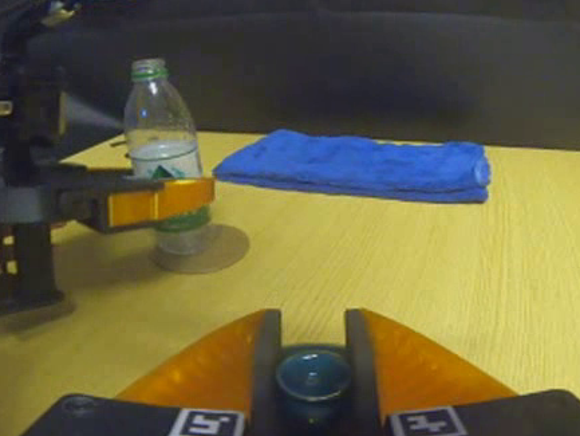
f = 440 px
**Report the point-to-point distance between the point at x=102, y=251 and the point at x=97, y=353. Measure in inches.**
From the point at x=102, y=251 to the point at x=97, y=353 it is 7.1 inches.

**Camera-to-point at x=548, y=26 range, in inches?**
The point at x=548, y=26 lies at roughly 18.3 inches from the camera.

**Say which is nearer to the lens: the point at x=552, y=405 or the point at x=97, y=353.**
Of the point at x=552, y=405 and the point at x=97, y=353, nearest the camera position is the point at x=552, y=405.

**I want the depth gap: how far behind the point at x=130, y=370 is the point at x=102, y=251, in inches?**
Compared with the point at x=130, y=370, the point at x=102, y=251 is farther from the lens by 6.5 inches.

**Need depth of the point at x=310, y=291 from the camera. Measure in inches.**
By my estimate, the point at x=310, y=291 is 15.0 inches from the camera.

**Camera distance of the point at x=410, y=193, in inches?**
The depth at the point at x=410, y=193 is 20.4 inches.

